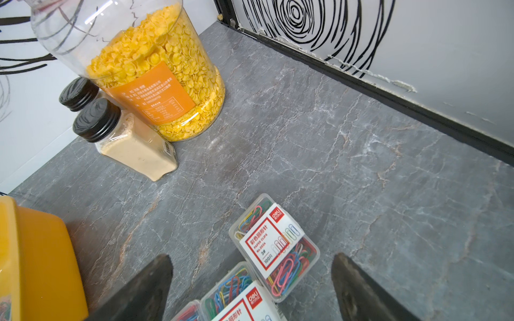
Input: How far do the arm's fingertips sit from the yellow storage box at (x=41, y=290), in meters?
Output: The gap is 0.215 m.
